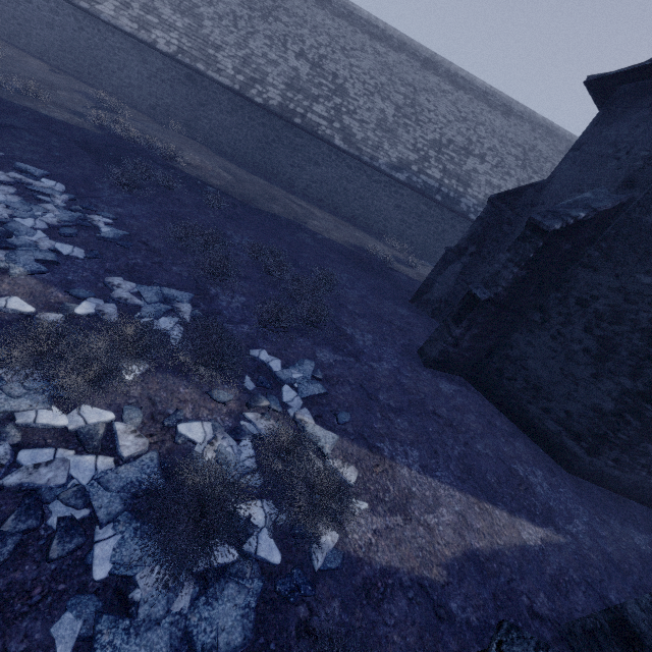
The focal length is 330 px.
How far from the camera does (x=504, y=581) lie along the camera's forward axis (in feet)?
15.1

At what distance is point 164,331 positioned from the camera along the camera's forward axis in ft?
17.7

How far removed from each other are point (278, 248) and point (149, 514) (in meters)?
7.49

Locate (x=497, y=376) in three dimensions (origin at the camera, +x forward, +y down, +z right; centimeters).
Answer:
(829, 128, 436)

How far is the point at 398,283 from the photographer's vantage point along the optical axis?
12789mm

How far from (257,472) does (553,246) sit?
709 cm

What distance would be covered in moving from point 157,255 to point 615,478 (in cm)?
1142

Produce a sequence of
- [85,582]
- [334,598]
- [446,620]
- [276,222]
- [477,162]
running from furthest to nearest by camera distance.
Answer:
[477,162]
[276,222]
[446,620]
[334,598]
[85,582]

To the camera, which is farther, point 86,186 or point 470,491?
point 86,186

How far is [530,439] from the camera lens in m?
7.89

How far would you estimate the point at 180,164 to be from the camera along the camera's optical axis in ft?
41.4

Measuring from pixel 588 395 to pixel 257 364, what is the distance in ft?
23.2

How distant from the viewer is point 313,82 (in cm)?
1650

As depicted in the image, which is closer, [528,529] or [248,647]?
[248,647]

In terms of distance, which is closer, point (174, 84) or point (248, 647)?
point (248, 647)

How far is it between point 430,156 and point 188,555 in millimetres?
19127

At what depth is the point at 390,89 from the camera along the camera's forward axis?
17719 mm

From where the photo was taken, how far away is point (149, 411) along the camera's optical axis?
14.0 feet

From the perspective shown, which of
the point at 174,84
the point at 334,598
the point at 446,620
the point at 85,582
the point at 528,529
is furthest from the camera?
the point at 174,84

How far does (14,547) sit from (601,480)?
1025cm

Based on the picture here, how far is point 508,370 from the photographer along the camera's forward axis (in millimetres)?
8094

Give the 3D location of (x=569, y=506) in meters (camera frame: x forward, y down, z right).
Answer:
(6.53, 3.62, 4.89)

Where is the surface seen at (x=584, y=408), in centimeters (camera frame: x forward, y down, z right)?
(713, 179, 565)
